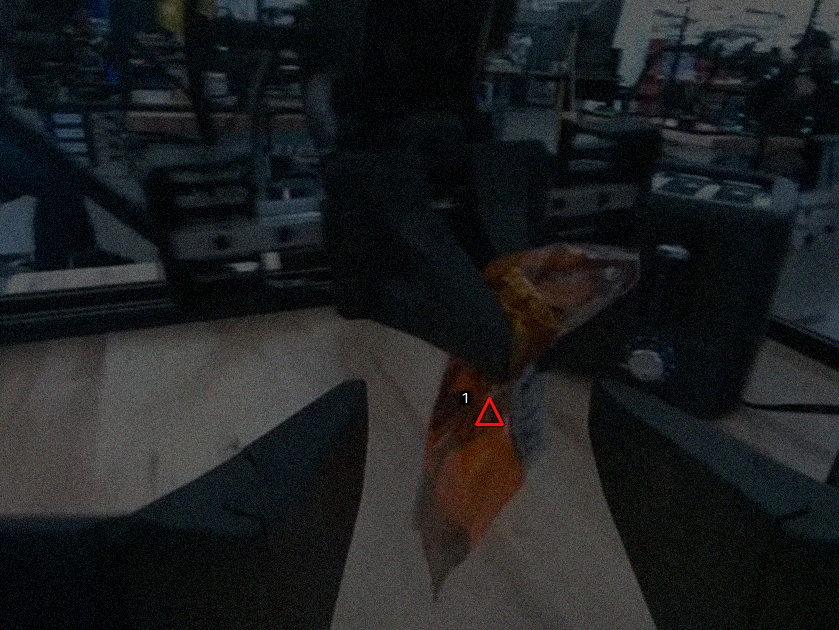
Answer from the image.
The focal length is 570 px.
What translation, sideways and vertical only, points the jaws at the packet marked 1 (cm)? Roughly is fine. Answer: Right by 1 cm, down by 2 cm.
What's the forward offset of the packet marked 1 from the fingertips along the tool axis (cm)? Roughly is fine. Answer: 4 cm.
